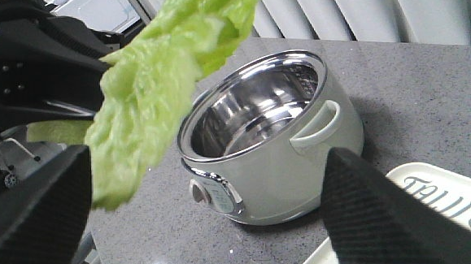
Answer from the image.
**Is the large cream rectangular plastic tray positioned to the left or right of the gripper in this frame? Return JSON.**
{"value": "right"}

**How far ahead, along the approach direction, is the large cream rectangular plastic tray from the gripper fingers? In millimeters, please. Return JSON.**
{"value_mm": 266}

